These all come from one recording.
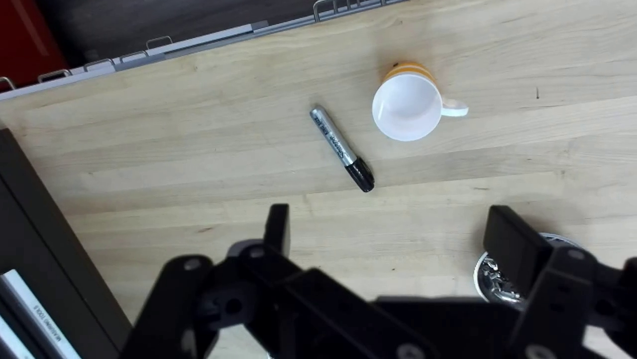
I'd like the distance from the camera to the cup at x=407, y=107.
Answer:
15.5 inches
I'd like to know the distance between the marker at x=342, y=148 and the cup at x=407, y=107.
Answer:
5.0 inches
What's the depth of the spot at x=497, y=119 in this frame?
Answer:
17.7 inches
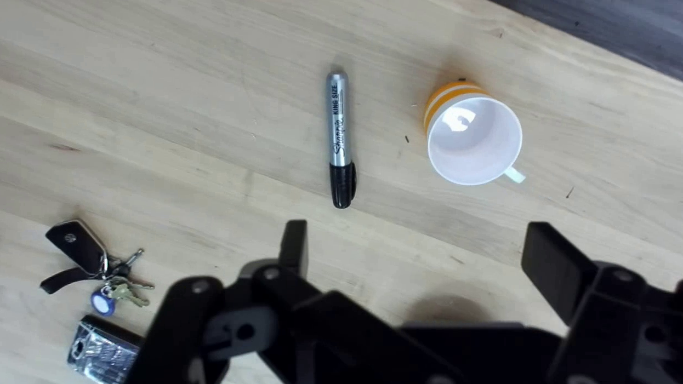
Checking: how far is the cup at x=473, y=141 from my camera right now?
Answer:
15.4 inches
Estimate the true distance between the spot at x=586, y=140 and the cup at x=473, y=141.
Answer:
4.3 inches
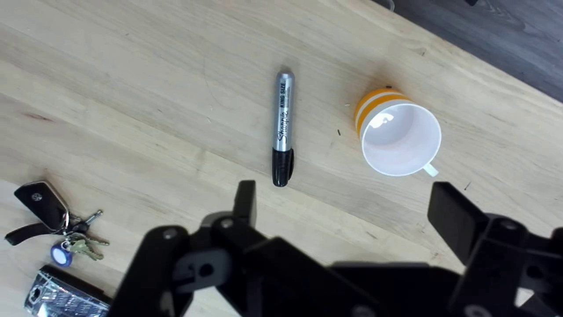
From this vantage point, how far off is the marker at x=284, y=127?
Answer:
14.6 inches
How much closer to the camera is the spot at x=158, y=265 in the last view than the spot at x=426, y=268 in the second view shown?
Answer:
15.0 inches
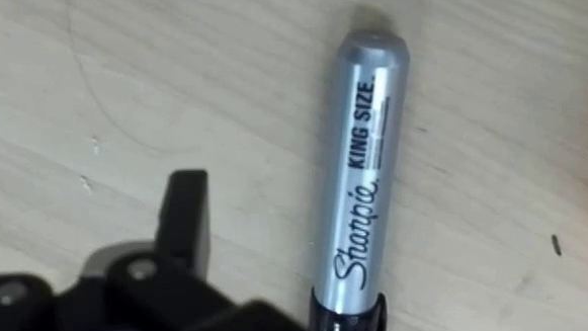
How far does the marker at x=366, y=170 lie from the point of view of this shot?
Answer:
8.7 inches
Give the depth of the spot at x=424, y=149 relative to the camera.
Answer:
9.3 inches
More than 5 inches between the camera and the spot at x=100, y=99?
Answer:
Yes
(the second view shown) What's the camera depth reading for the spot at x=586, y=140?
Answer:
15.4 inches
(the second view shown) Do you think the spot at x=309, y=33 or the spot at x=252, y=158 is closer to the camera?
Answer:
The spot at x=309, y=33
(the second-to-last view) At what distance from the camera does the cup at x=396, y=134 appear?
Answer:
14.8 inches
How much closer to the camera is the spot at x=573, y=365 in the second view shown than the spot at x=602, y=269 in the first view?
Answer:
1.6 inches
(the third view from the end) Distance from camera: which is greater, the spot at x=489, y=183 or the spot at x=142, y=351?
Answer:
The spot at x=489, y=183
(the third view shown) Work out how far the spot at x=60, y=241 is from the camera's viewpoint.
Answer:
19.0 inches
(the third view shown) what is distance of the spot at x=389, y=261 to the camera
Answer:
18.2 inches
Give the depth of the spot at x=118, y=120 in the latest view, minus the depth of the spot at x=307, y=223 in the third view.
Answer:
-8.1 inches
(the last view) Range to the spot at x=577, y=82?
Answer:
8.8 inches
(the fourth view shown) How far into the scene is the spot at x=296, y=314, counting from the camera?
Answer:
10.7 inches
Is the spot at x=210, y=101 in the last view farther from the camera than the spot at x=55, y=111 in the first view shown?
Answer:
No
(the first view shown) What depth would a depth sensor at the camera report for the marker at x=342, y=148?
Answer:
19.5 inches
